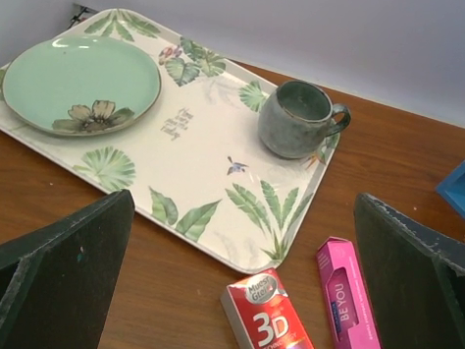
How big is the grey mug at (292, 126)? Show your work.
Actual size ≈ 10.8 cm
Opposite edges: (270, 149), (325, 94)
Size in pixels = √((325 − 270)² + (149 − 94)²) = 78 px
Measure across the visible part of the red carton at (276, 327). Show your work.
Actual size ≈ 6.3 cm
Opposite edges: (239, 344), (299, 318)
Size in pixels = √((299 − 239)² + (344 − 318)²) = 65 px
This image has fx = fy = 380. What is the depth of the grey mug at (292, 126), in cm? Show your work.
Depth = focal length × actual size ÷ size in pixels = 380 × 10.8 ÷ 78 = 52.6 cm
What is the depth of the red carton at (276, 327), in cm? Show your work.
Depth = focal length × actual size ÷ size in pixels = 380 × 6.3 ÷ 65 = 36.8 cm
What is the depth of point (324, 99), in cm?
52.7
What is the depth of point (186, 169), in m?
0.49
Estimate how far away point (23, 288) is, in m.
0.08
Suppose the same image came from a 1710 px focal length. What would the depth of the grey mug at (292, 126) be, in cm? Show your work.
Depth = focal length × actual size ÷ size in pixels = 1710 × 10.8 ÷ 78 = 236.8 cm
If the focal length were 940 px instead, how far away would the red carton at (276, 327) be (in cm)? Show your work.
Depth = focal length × actual size ÷ size in pixels = 940 × 6.3 ÷ 65 = 91.1 cm
